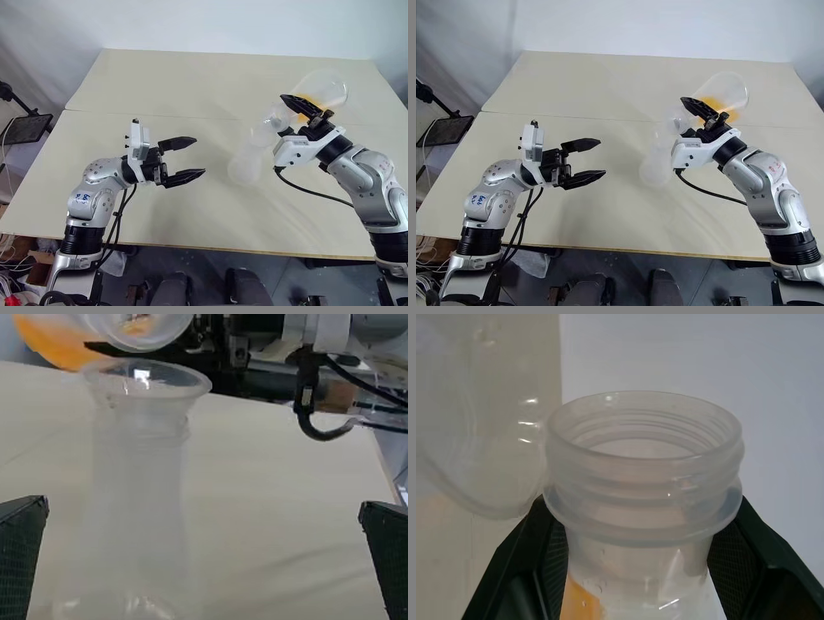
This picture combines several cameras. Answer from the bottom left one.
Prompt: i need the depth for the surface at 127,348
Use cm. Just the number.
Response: 23.6

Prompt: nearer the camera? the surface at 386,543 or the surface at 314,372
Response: surface at 386,543

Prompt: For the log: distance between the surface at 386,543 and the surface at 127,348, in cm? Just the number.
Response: 17.7

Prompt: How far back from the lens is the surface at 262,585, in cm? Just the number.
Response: 32.3

